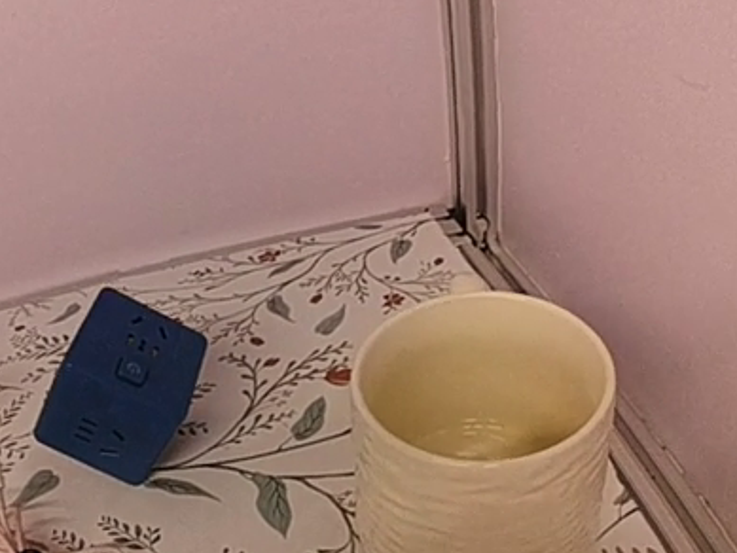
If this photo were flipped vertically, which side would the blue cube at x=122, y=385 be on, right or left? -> Left.
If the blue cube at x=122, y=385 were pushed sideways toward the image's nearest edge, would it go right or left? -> Left.
